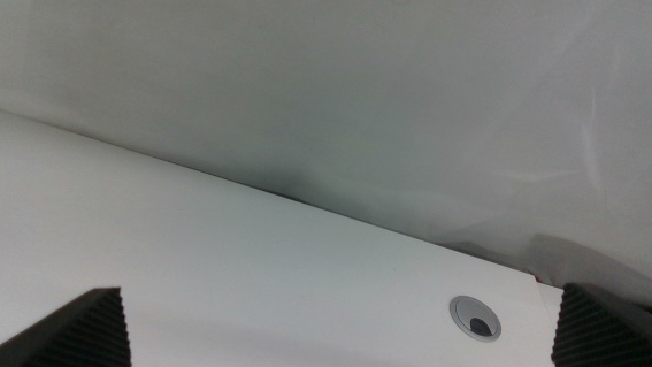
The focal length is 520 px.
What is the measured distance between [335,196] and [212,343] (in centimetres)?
26.6

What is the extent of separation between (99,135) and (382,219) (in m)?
0.345

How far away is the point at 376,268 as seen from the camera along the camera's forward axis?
21.99 inches

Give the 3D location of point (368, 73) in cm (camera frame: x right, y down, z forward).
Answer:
(4.3, -11.2, 52.8)

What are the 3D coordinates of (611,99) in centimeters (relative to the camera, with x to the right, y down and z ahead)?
(30.3, -8.9, 56.5)

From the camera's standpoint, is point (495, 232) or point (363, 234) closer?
point (363, 234)

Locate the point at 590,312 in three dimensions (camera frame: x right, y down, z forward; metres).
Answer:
(0.053, 0.026, 0.105)

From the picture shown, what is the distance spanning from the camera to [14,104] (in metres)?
0.544

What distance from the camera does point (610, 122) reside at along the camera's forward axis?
585 millimetres

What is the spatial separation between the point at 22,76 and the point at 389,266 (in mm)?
430

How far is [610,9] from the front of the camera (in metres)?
0.502

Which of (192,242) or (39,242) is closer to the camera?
(39,242)

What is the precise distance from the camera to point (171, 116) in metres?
0.557

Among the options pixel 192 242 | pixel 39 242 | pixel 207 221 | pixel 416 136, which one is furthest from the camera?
pixel 416 136

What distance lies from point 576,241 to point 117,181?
1.871 ft

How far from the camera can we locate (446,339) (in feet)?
1.665

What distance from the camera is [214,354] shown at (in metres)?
0.398

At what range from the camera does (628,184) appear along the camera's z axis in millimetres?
641

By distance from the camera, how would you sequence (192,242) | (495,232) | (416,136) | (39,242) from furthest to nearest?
(495,232) → (416,136) → (192,242) → (39,242)

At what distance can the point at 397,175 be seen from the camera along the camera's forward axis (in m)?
0.611

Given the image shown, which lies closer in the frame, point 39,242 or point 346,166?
point 39,242

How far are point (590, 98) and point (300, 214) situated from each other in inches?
13.21

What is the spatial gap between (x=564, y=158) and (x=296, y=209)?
315 mm
